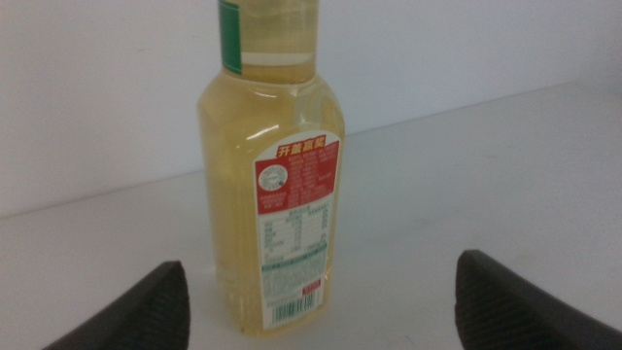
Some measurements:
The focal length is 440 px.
- TCP to the bottle at (x=277, y=195) along tool axis: 77mm.
- hand lateral shift for the bottle at (x=277, y=195): Left 19mm.
